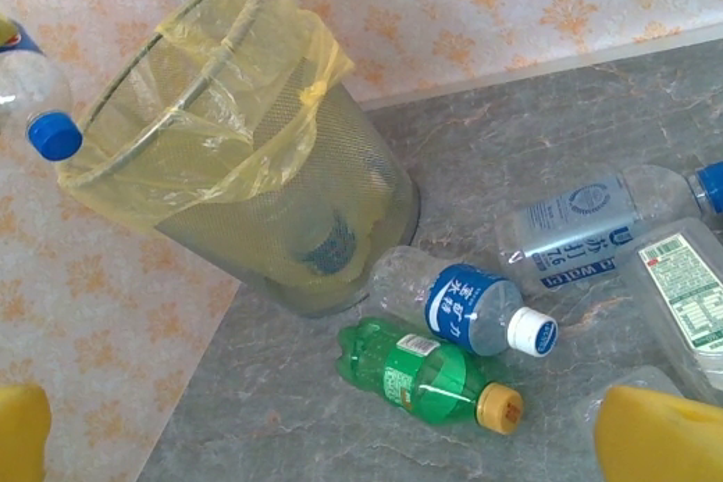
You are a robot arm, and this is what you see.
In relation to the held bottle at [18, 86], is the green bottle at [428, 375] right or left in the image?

Right

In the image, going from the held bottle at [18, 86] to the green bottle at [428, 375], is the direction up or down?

Down

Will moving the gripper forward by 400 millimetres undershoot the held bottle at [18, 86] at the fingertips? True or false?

False

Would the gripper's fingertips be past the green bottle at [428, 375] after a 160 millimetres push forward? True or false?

False

